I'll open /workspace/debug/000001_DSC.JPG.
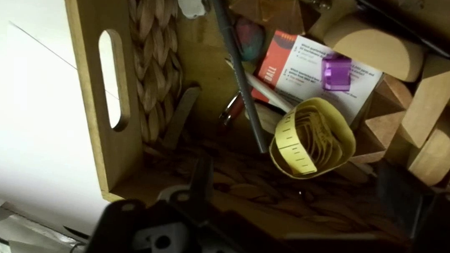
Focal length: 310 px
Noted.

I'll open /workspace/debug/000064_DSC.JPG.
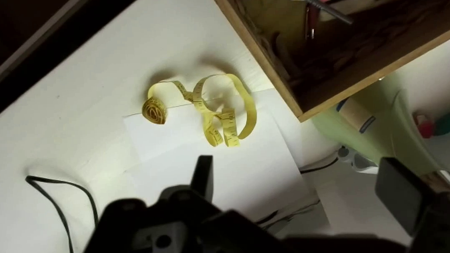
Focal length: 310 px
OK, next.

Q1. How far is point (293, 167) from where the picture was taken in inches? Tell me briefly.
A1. About 20.9 inches.

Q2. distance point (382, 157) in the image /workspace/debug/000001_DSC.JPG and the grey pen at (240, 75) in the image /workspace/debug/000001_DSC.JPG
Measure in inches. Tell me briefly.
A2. Roughly 5.1 inches.

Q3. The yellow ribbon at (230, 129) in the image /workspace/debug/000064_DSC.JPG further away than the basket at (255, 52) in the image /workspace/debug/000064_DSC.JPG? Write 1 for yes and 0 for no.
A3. 1

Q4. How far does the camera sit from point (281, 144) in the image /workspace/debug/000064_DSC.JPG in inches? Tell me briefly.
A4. 20.0 inches.

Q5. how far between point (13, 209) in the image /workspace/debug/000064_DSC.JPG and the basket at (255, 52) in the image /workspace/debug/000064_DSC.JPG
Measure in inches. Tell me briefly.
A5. ~22.2 inches

